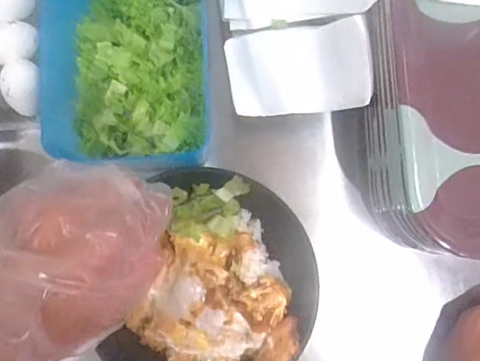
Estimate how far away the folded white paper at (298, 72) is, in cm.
40.4
